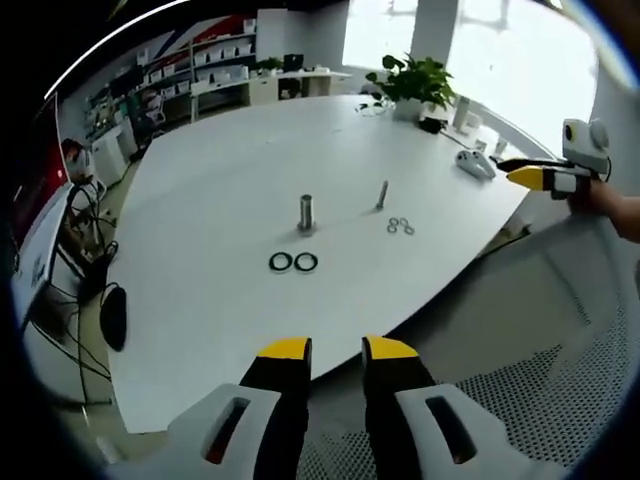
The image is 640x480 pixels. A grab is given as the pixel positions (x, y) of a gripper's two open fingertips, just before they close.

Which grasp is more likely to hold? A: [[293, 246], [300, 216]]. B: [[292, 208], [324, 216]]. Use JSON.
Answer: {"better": "B", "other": "finger_hits_object"}

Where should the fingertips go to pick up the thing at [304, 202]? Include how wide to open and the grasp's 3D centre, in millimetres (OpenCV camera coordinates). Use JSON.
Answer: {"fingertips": [[295, 211], [317, 218]], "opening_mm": 37, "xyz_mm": [-41, -44, 318]}

